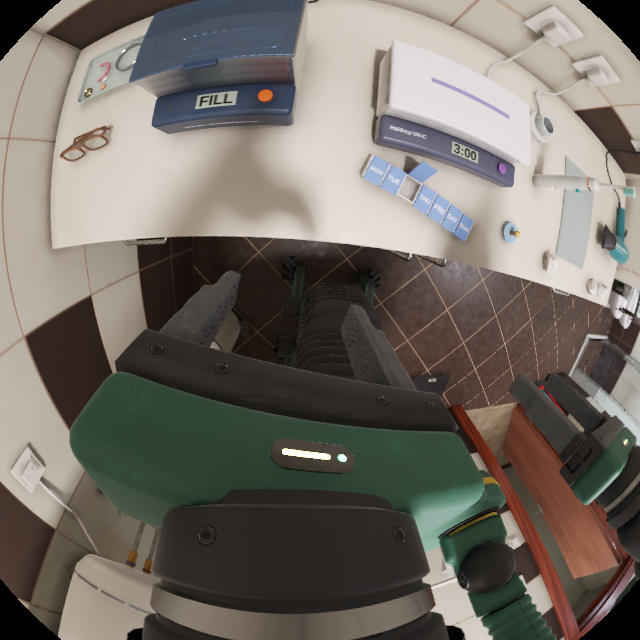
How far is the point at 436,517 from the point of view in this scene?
4.7cm

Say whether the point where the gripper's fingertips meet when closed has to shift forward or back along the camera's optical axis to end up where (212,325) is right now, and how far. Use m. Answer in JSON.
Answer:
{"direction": "back", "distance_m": 0.069}

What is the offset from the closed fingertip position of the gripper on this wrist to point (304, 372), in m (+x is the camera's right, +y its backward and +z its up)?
(0.015, 0.108, -0.029)

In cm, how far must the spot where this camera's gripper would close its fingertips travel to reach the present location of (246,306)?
116.8

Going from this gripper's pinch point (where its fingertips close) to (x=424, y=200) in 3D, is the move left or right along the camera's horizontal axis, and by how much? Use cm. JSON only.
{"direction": "right", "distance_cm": 17.3}

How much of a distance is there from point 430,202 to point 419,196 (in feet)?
0.066

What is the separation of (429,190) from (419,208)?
3.4 centimetres

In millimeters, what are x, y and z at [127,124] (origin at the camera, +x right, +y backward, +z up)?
(-326, -233, 331)

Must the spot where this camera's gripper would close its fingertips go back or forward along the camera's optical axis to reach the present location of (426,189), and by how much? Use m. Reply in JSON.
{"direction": "forward", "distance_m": 0.120}

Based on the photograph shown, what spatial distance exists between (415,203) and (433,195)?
0.034 metres

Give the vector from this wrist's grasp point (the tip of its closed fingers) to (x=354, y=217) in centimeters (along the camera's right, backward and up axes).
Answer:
(7.1, -15.5, 13.7)

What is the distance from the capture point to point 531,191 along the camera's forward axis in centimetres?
31.6

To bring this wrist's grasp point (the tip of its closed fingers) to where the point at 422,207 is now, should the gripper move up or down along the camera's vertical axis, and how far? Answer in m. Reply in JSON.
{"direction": "up", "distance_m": 0.152}

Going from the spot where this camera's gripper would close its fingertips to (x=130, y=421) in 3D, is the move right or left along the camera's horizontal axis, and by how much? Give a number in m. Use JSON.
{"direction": "left", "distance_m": 0.019}

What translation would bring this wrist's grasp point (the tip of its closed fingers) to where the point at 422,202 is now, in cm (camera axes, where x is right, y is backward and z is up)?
(17.0, -12.9, 15.9)

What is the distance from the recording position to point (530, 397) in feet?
0.568

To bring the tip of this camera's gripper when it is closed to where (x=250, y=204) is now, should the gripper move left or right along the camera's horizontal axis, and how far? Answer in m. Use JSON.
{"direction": "left", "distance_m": 0.080}

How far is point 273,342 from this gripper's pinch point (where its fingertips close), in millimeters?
1236

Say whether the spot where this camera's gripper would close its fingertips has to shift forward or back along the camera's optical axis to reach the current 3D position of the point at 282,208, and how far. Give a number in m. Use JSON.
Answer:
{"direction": "forward", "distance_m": 0.144}

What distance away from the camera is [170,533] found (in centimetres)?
2.7
